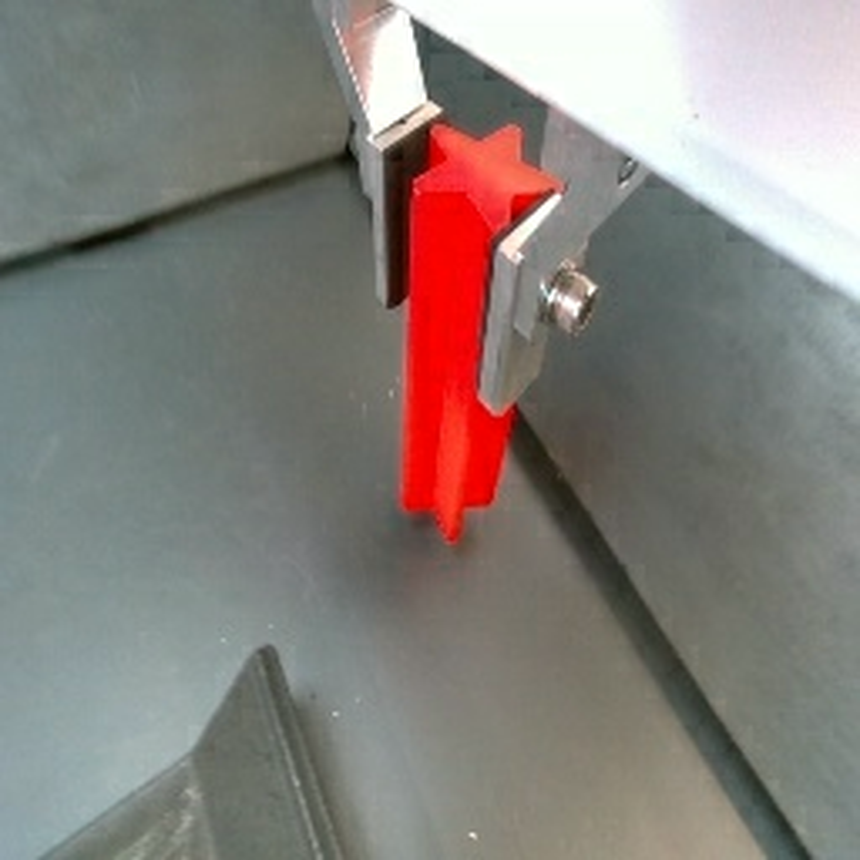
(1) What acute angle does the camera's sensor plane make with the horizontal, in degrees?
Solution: 38
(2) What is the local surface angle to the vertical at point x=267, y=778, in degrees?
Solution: 39
